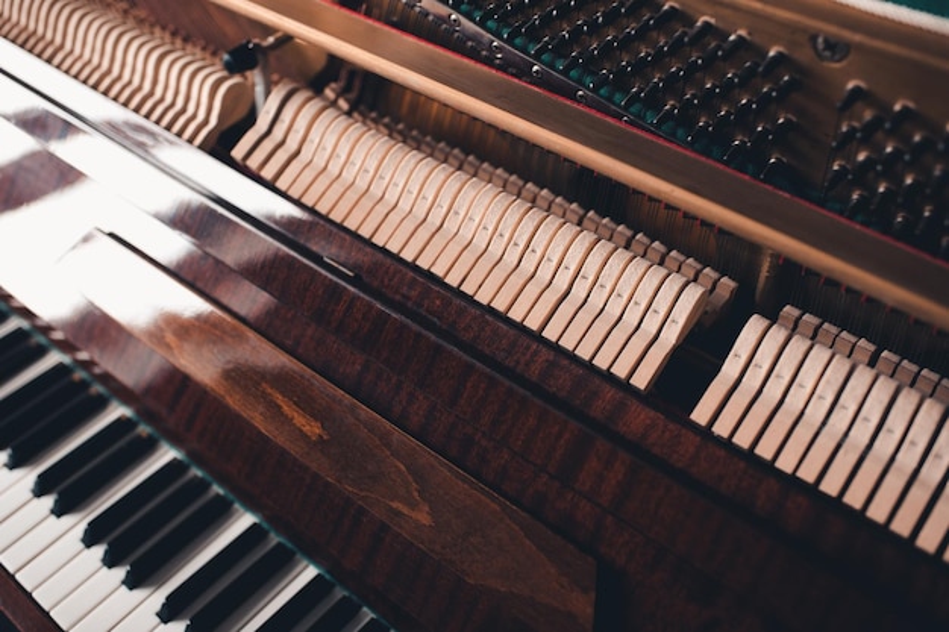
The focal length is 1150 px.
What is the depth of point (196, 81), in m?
0.87
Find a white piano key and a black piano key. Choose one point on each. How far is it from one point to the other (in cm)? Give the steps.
White piano key: pixel (75, 532), depth ≈ 80.0 cm
Black piano key: pixel (209, 573), depth ≈ 77.2 cm
Gap across the image ≈ 10.3 cm
Depth gap = 80.0 - 77.2 = 2.8 cm
Distance = sqrt(gap across the image^2 + depth gap^2) = sqrt(10.3^2 + 2.8^2) = 10.7 cm
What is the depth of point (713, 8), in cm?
68.9
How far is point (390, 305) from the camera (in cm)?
74.5
